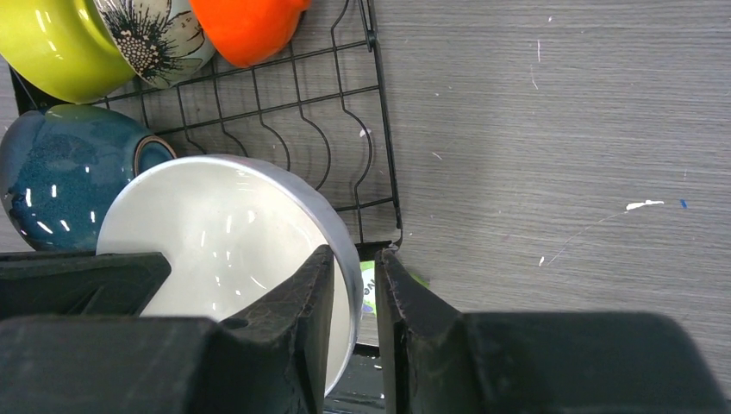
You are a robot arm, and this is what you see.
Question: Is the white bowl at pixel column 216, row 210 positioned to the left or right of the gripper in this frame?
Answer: Left for the white bowl at pixel column 216, row 210.

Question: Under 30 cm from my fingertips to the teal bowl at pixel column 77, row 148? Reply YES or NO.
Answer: YES

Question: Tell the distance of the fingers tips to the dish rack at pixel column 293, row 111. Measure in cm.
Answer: 21.5 cm from the fingertips.

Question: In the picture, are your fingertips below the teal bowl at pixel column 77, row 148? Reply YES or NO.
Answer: YES.

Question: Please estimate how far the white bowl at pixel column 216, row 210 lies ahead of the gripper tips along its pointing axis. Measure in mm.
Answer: 36 mm in the pointing direction.

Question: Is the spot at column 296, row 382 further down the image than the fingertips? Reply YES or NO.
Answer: YES.

